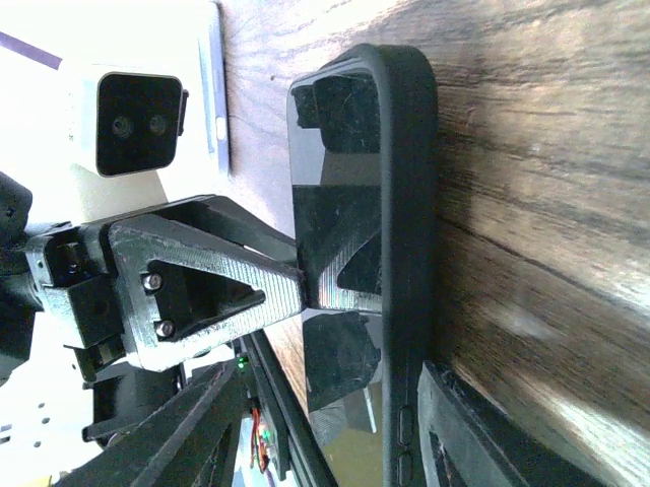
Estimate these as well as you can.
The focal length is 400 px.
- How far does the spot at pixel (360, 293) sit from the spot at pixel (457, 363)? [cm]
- Approx. 3.1 centimeters.
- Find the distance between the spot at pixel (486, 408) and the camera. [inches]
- Approx. 2.7 inches.
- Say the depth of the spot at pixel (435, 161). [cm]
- Approx. 8.5 centimeters.
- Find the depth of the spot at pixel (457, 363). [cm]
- Approx. 10.4 centimeters.
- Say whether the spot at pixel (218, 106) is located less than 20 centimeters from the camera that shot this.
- No.
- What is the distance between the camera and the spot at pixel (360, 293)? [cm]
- Approx. 10.7 centimeters.
